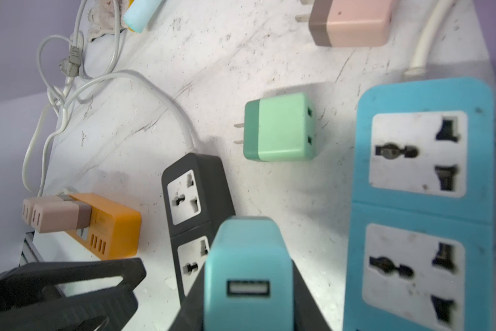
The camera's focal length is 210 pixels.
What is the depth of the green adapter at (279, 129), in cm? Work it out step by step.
Real size ≈ 4.0 cm
Edge pixels: (279, 95), (279, 160)
Size in pixels = 160 - 95 = 65 px
Depth = focal length · real size / size in pixels = 210 · 4.0 / 65 = 12.9 cm
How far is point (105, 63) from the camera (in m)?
0.375
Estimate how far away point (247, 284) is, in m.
0.060
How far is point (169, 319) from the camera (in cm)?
20.7
